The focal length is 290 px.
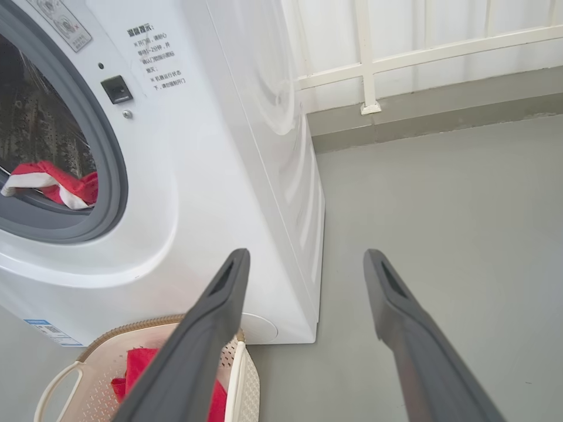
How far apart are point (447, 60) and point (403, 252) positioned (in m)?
0.757

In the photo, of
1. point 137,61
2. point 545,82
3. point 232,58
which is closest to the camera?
point 137,61

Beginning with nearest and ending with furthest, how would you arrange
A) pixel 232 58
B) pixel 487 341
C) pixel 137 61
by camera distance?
pixel 137 61
pixel 232 58
pixel 487 341

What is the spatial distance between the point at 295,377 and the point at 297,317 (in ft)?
0.389

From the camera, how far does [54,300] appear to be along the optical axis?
0.508 meters

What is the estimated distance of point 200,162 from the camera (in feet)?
0.924

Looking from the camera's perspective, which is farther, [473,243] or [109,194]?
[473,243]

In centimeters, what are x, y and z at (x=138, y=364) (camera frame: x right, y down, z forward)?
(-22.1, 23.8, 45.3)

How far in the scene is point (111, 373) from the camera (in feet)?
1.610

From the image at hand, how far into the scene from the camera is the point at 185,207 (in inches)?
12.71

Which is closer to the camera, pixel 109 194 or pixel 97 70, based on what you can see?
pixel 97 70

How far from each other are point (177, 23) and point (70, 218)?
0.356 m

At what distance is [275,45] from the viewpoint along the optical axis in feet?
1.453

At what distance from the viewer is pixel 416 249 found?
59.4 centimetres

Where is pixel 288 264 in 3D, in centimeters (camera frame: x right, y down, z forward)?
(0.9, 7.1, 38.1)

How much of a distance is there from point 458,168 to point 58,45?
2.745ft

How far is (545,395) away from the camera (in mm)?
348

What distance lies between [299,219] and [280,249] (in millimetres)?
120

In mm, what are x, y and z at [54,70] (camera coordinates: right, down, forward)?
(-203, -126, 258)

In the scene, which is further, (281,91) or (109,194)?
(281,91)

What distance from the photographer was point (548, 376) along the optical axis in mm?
362

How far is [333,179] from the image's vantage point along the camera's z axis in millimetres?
884

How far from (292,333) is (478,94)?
37.03 inches
